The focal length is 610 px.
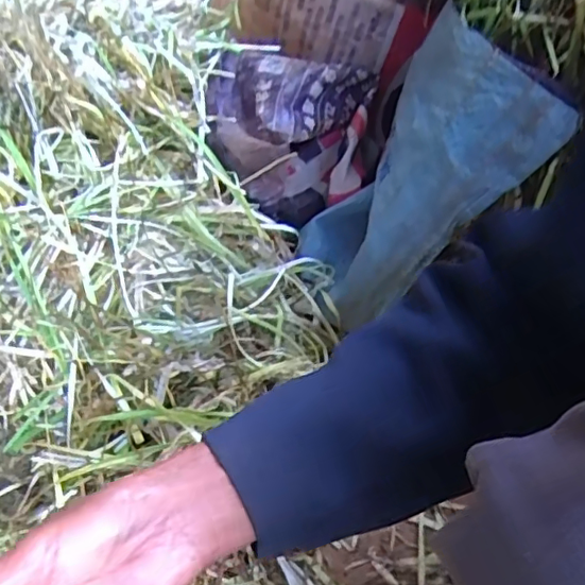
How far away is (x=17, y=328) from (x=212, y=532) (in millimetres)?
478

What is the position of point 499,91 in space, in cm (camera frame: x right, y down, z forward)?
(18.6, -18.0, 55.1)

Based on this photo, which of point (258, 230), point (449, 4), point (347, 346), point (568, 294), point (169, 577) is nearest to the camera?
point (169, 577)

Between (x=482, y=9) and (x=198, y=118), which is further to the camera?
(x=198, y=118)

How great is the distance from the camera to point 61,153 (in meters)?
0.754

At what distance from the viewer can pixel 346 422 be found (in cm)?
33.6

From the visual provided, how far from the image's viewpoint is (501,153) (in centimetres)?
55.6

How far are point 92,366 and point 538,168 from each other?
1.622ft

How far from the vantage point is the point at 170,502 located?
0.285 meters

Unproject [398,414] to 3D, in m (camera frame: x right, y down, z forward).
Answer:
(0.059, 0.068, 0.337)

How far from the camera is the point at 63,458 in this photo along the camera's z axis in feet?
2.074

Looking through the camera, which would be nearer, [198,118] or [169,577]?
[169,577]

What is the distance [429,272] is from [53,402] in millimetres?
471

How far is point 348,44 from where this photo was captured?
0.886 meters

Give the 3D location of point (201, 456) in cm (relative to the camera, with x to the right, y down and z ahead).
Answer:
(-4.6, 8.3, 30.5)

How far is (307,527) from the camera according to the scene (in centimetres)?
32.3

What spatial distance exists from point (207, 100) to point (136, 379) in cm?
39.2

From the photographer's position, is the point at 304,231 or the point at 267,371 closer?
the point at 267,371

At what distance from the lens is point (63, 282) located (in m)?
0.714

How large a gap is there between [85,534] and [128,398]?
400mm

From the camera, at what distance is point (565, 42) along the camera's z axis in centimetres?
51.8

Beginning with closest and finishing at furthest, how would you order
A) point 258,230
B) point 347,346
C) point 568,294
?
point 568,294, point 347,346, point 258,230

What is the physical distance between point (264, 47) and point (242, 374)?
46.1 cm
